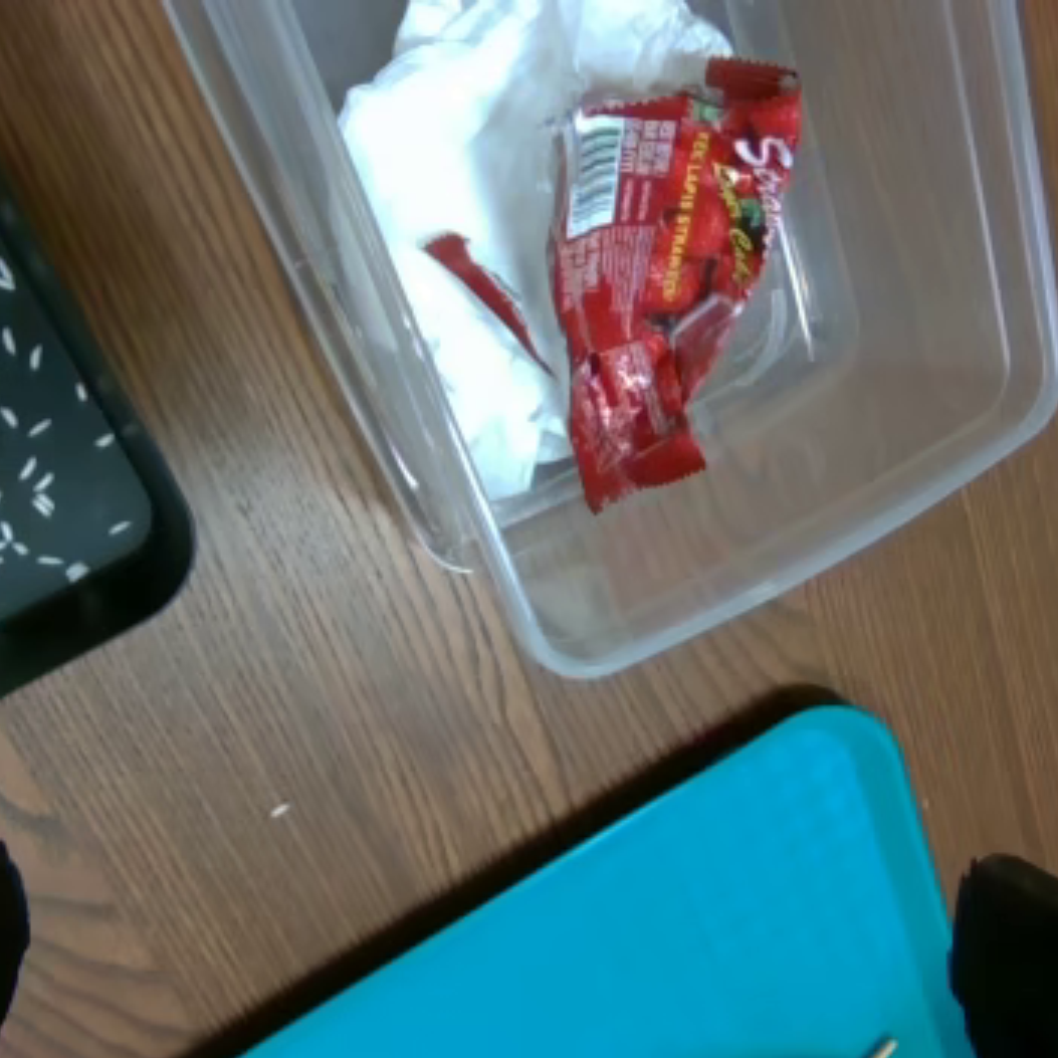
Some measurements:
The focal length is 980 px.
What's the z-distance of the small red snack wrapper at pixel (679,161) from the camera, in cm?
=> It's roughly 26.7 cm from the lens.
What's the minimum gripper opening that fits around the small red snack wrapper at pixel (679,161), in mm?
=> 60 mm or so.
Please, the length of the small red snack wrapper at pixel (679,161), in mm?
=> Approximately 114 mm.
